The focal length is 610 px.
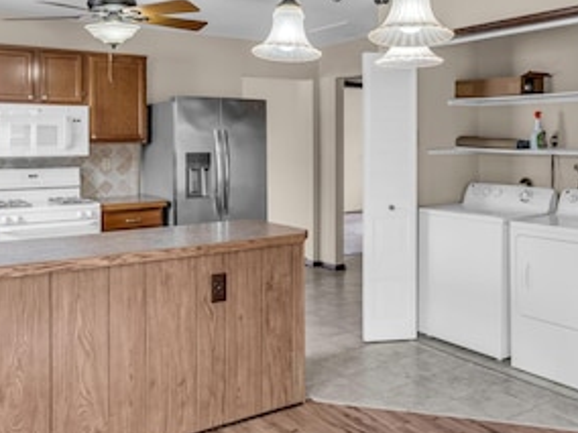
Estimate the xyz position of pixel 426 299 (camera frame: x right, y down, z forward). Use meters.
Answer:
(0.97, 0.56, 4.45)

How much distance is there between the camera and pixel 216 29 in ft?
18.5

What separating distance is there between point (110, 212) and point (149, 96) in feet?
4.37

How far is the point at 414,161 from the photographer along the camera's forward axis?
13.8ft

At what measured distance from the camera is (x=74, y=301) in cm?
263

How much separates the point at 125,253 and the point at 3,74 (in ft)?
9.38

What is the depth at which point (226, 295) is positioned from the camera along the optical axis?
307 centimetres

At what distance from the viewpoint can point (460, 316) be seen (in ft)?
13.9

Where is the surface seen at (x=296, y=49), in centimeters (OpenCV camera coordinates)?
(3, -61, 214)

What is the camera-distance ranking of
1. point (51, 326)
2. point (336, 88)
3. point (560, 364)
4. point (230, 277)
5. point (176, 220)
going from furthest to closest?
point (336, 88) > point (176, 220) > point (560, 364) > point (230, 277) > point (51, 326)

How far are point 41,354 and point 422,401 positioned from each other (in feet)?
6.58

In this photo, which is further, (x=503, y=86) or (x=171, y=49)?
(x=171, y=49)

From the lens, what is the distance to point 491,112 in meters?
4.54

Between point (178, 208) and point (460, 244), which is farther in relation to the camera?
point (178, 208)

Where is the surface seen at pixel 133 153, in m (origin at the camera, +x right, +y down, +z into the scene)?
(-1.48, -0.61, 5.69)

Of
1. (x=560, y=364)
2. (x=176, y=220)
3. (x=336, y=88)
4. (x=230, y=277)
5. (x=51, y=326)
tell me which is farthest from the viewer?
(x=336, y=88)

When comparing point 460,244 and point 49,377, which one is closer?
point 49,377

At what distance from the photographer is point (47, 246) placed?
2.78m

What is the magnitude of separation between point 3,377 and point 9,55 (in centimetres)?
311

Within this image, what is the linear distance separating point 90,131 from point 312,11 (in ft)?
7.06

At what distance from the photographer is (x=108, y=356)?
2.76 metres

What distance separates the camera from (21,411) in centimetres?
258

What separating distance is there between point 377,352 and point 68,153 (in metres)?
2.91
